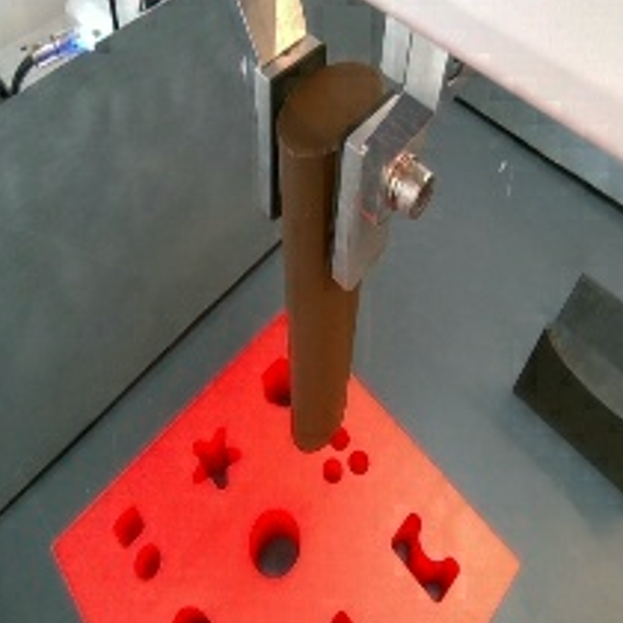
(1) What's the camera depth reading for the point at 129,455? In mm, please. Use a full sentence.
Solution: From the lens, the point at 129,455 is about 399 mm away.
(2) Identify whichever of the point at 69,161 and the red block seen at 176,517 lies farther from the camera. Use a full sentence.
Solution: In terms of distance to the camera, between the point at 69,161 and the red block seen at 176,517 the larger belongs to the point at 69,161.
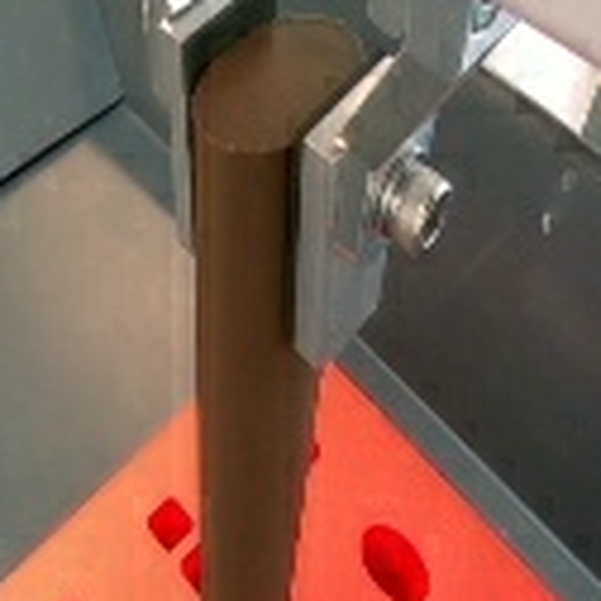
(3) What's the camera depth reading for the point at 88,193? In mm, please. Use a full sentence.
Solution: From the lens, the point at 88,193 is about 538 mm away.
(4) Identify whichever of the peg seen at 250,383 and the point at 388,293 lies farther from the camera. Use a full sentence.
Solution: In terms of distance to the camera, between the peg seen at 250,383 and the point at 388,293 the larger belongs to the point at 388,293.
